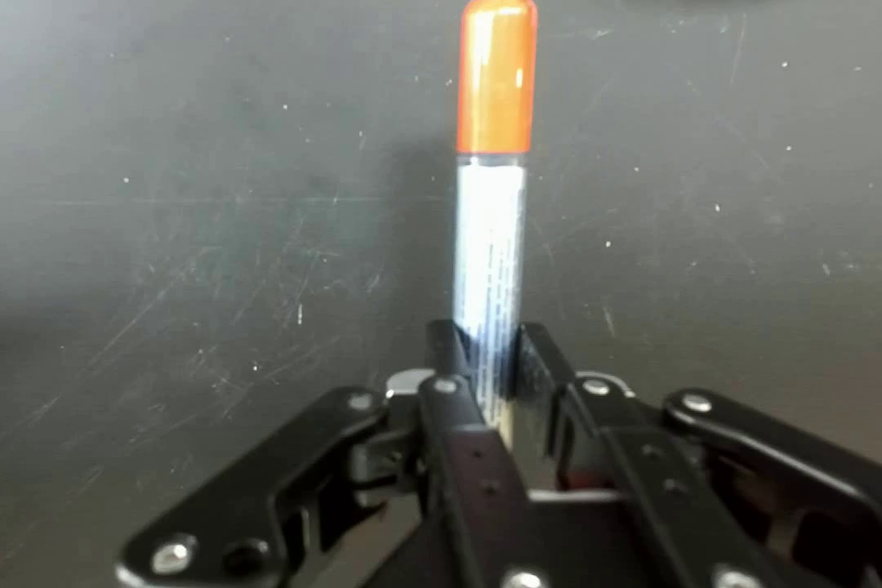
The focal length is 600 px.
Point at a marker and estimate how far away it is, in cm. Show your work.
Location: (496, 213)
Edges: (456, 218), (523, 221)
Apparent span = √((523 - 456)² + (221 - 218)²) = 67 px
Actual span ≈ 1.7 cm
Depth = focal length × actual span / apparent span = 600 × 1.7 / 67 = 15.2 cm
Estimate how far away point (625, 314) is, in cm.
25.0
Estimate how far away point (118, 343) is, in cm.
24.0
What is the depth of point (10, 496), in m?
0.26
